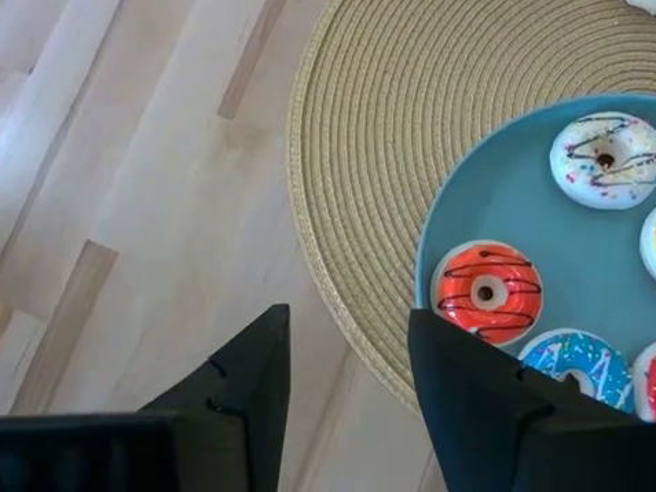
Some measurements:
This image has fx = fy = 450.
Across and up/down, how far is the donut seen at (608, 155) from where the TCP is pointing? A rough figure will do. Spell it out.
one hundred twenty-nine millimetres right; twenty-five millimetres up
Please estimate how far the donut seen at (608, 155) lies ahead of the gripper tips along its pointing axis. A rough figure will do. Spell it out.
one hundred seventeen millimetres
